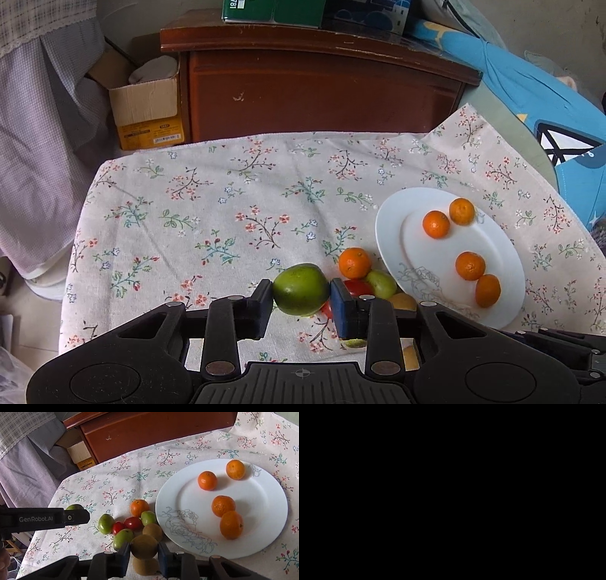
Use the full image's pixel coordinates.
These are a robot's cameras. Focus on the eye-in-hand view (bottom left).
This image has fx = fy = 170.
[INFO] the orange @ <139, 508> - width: 3cm
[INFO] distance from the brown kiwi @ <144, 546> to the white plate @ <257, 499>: 19cm
